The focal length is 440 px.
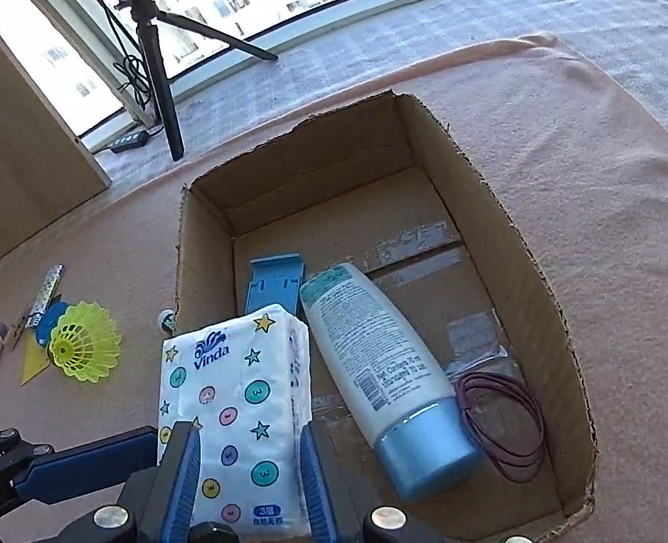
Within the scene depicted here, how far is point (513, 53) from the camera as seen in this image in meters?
0.364

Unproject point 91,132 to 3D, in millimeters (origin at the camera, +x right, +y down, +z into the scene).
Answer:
(-371, -233, 596)

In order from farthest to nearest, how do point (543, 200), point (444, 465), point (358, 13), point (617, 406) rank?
point (358, 13) → point (543, 200) → point (617, 406) → point (444, 465)

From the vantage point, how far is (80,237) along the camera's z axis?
44.9cm

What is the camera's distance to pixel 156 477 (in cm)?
8.5

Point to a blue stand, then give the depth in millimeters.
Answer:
(275, 283), 281 millimeters

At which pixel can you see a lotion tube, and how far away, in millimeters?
(382,376), 193 millimeters

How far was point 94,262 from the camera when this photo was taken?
1.328 ft

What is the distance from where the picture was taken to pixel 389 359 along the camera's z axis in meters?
0.198

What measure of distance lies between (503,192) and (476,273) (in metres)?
0.071

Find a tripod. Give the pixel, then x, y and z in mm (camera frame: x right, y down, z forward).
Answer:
(161, 70), at (-176, -226, 419)

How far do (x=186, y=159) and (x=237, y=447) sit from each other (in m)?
0.407

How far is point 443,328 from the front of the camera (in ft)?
0.770

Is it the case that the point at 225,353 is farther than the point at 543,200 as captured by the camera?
No

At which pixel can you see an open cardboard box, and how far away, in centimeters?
[531,283], 17.6 centimeters

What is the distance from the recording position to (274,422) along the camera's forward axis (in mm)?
115

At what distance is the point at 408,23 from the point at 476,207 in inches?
14.40

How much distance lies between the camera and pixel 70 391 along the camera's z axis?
31.0 cm

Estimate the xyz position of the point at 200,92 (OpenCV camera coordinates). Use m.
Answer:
(-0.173, -0.253, 0.554)

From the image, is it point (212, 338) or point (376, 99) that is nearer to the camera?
point (212, 338)

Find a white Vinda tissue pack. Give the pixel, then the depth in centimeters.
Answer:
[240,404], 12.0 centimeters

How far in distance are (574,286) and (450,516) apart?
5.55 inches
